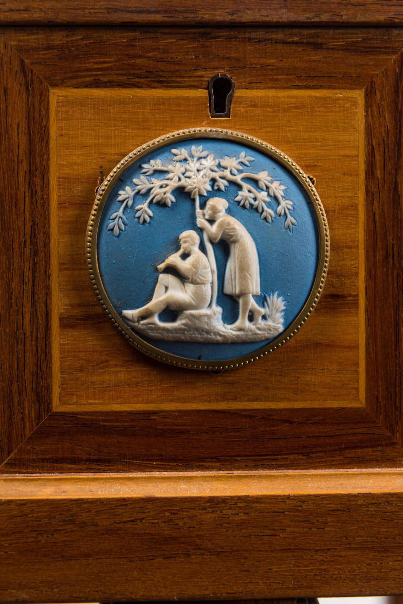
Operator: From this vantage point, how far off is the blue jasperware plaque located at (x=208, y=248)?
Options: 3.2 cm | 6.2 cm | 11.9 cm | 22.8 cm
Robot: 22.8 cm
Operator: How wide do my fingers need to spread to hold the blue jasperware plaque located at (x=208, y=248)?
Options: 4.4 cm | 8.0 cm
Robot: 8.0 cm
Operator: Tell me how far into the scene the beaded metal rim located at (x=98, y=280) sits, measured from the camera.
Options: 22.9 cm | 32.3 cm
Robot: 22.9 cm
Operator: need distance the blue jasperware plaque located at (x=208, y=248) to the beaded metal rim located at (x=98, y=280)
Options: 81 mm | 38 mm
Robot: 38 mm
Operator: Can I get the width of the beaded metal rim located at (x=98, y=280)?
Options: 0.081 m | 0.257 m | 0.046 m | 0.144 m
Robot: 0.081 m
